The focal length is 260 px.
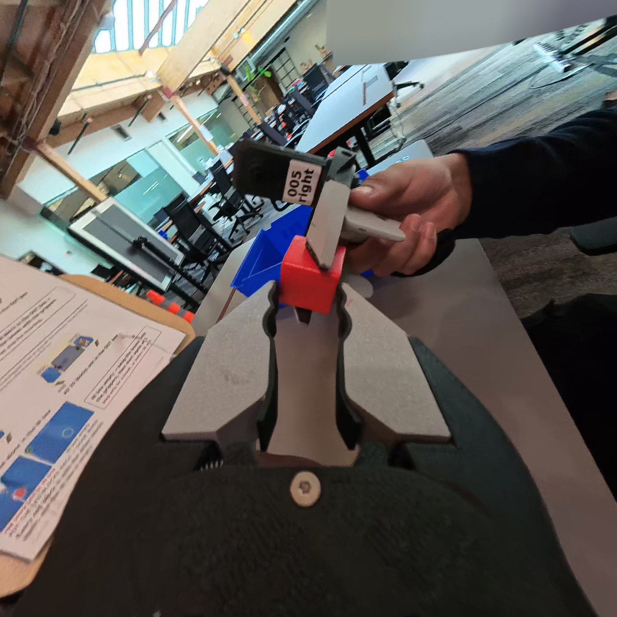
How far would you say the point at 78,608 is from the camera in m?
0.037

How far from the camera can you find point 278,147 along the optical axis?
22.8 cm

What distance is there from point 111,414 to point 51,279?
0.757ft

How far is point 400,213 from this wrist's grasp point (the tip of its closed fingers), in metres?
0.126

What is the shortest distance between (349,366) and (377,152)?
138.77 inches

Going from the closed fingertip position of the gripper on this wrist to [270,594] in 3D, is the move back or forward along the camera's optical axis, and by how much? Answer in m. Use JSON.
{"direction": "back", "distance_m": 0.114}

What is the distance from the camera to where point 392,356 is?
86mm

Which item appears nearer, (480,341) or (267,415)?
(267,415)

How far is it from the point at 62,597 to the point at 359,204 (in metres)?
0.199

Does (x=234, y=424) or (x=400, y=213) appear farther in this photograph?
(x=400, y=213)

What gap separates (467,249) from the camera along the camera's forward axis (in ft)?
1.186

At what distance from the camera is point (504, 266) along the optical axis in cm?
118.4

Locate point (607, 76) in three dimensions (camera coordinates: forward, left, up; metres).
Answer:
(1.583, -1.828, 1.418)

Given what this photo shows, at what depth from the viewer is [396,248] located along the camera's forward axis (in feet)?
0.661

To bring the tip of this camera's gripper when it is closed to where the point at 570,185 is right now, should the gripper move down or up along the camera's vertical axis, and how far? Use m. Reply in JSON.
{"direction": "up", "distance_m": 0.097}

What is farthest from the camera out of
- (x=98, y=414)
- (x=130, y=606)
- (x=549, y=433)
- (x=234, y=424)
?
(x=98, y=414)

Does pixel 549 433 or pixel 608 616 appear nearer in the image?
pixel 608 616

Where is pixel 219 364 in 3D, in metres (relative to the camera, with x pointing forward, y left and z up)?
(0.082, 0.028, -0.018)

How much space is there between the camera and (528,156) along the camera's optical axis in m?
0.228

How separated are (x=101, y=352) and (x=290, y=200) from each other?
1.150 feet

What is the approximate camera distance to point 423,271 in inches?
8.89

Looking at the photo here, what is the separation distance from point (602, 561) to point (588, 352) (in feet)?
0.890

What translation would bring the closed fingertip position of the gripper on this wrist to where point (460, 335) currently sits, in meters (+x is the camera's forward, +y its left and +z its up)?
(0.137, -0.170, -0.044)

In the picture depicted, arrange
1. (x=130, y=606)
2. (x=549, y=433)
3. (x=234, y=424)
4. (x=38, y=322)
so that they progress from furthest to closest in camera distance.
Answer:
(x=38, y=322), (x=549, y=433), (x=234, y=424), (x=130, y=606)

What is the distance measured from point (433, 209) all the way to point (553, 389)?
0.180 meters

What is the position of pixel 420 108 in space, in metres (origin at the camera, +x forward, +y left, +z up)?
(3.166, -1.370, 2.450)

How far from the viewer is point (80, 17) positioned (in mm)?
3236
